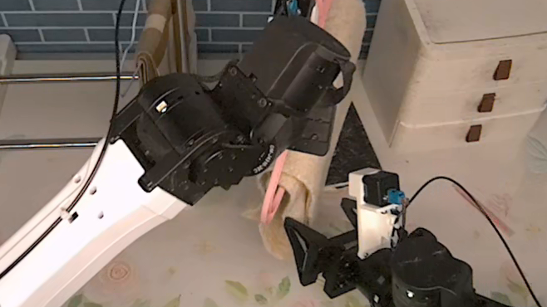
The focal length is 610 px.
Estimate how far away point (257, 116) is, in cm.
43.8
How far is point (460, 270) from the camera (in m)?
0.549
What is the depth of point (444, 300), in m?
0.548
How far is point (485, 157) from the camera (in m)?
1.078
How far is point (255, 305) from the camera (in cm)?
90.8
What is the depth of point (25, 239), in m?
0.420
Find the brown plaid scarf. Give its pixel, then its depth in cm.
(172, 21), 93.9 cm
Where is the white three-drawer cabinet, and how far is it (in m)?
(468, 48), 0.909 m
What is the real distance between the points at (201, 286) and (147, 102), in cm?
57.1
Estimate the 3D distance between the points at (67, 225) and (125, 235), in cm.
3.9
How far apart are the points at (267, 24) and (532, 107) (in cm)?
78.4
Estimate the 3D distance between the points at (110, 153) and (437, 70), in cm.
65.1
